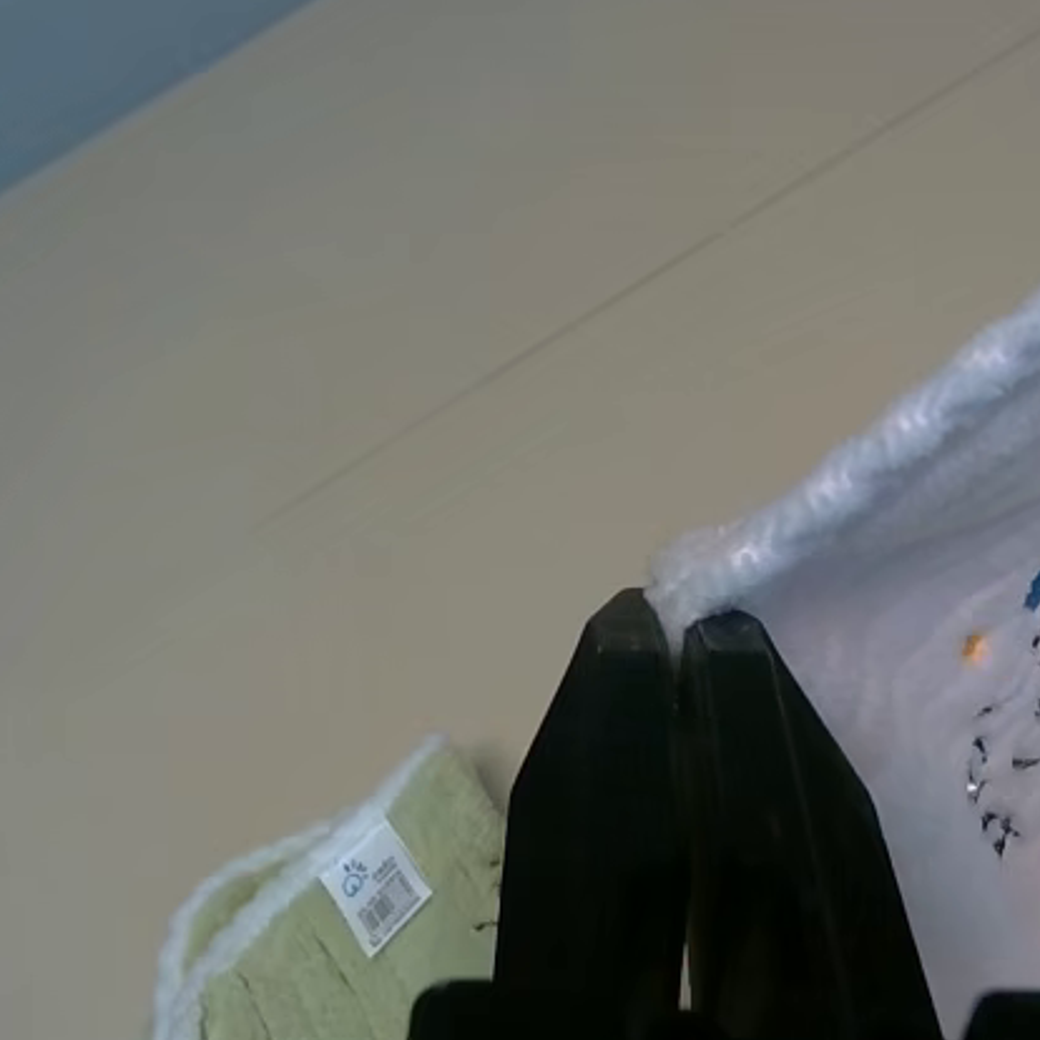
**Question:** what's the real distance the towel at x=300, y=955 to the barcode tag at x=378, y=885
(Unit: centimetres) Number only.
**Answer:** 3

